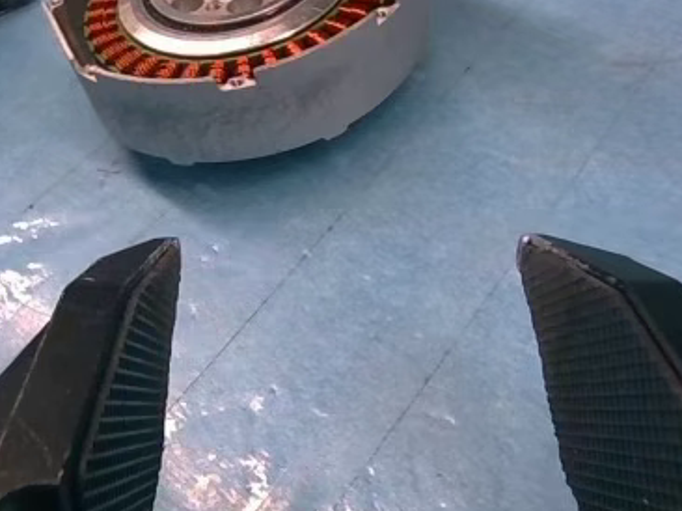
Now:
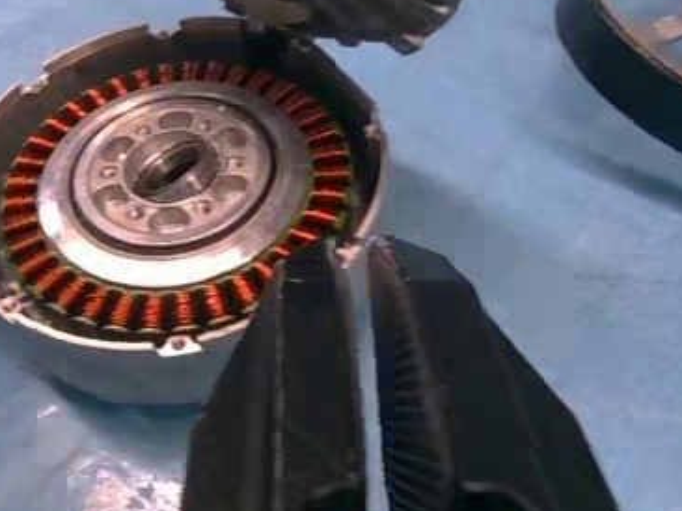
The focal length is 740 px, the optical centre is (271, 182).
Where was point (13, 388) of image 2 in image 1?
[99, 185]
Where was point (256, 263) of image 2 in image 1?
[308, 32]
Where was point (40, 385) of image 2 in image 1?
[121, 180]
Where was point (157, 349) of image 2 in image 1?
[218, 85]
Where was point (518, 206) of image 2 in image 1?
[561, 13]
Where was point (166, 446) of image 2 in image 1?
[234, 208]
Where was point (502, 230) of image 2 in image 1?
[545, 32]
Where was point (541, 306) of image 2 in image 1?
[582, 86]
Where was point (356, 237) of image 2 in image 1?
out of view
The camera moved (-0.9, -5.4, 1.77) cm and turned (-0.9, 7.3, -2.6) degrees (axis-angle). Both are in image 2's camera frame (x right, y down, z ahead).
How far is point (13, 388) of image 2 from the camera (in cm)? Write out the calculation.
In image 1: (99, 185)
Lens distortion: small
Corrected for the turn = (99, 185) rotated by (0.9, -7.3, 2.6) degrees = (-4, 163)
Parallax in y = 163 - 388 = -225 px
Pixels from centre = 163 - 182 = -19 px
Depth = (focal length · move down - pixels from centre · move ahead) / parallax = (740 · (-5.4) - (-19) · 1.77) / (-225) = (-3996 - (-33.63)) / (-225) = -3962.37 / (-225) = 17.6 cm
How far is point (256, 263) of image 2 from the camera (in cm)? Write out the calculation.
In image 1: (308, 32)
Lens distortion: small
Corrected for the turn = (308, 32) rotated by (0.9, -7.3, 2.6) degrees = (221, 19)
Parallax in y = 19 - 263 = -244 px
Pixels from centre = 19 - 182 = -163 px
Depth = (focal length · move down - pixels from centre · move ahead) / parallax = (740 · (-5.4) - (-163) · 1.77) / (-244) = (-3996 - (-288.51)) / (-244) = -3707.49 / (-244) = 15.2 cm
